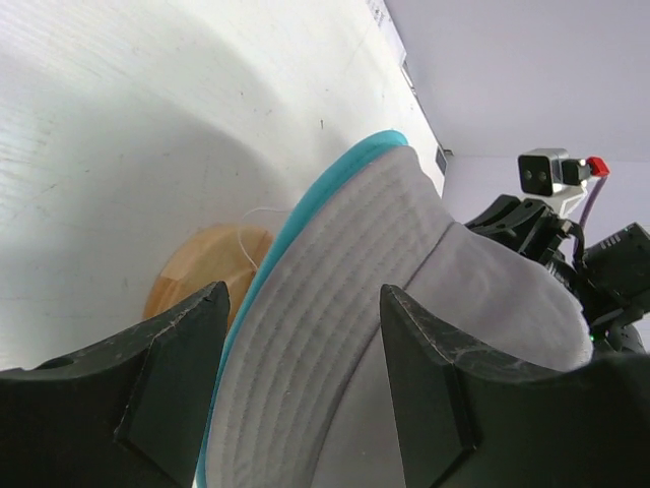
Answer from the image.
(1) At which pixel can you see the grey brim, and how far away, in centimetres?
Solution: 335,337, 18 centimetres
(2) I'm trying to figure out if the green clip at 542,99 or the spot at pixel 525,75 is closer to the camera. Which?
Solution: No green clip in this image
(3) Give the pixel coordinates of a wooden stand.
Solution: 194,268
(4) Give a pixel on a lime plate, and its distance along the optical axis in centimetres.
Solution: Lime plate not visible
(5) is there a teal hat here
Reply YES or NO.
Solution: YES
